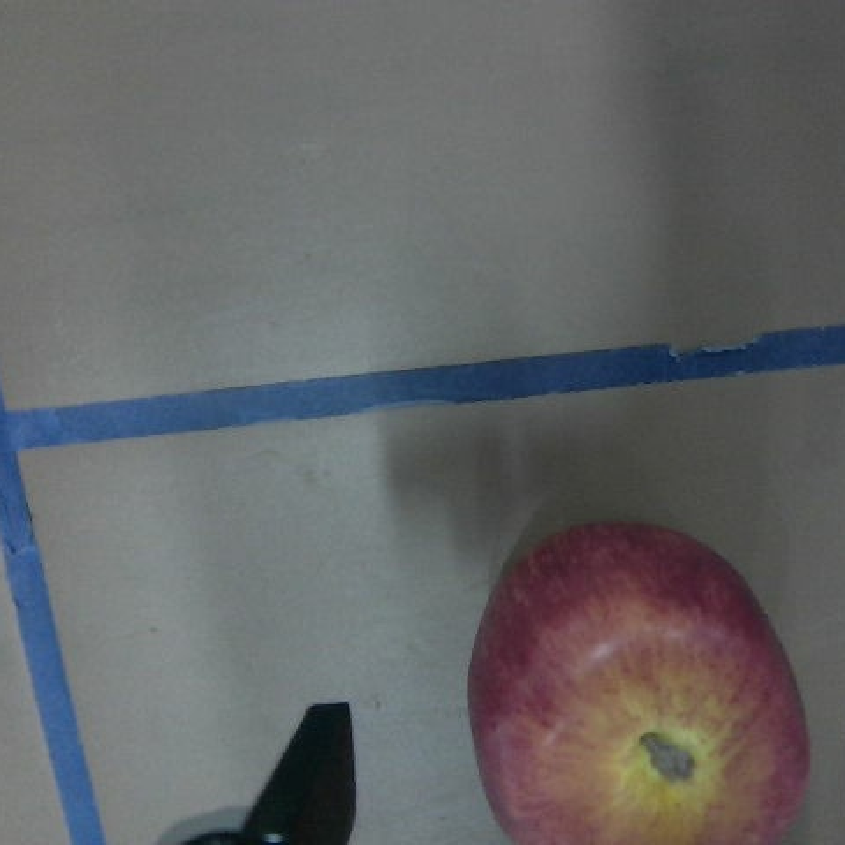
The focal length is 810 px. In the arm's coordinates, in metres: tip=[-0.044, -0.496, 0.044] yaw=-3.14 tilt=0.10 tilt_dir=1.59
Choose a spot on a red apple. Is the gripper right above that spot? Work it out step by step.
Red apple: at (636, 708)
Where the gripper would land: (595, 717)
Offset right in the image ≈ 0.008 m
Offset up in the image ≈ 0.004 m
Image right, in the arm's axes = (cos(yaw), sin(yaw)) = (cos(-3.14), sin(-3.14)) = (-1.000, -0.002)
Image up, in the arm's axes = (-sin(yaw), cos(yaw)) = (0.002, -1.000)
Move = offset right · image right + offset up · image up = 0.008 · (-1.000, -0.002) + 0.004 · (0.002, -1.000) = (-0.008, -0.004) m
Goal = tip + move = (-0.044, -0.496) + (-0.008, -0.004) = (-0.052, -0.500) m
Distance to move = √((-0.008)² + (-0.004)²) = 0.009 m
Lined up (within 0.02 m)? 0.009 < 0.02, so yes
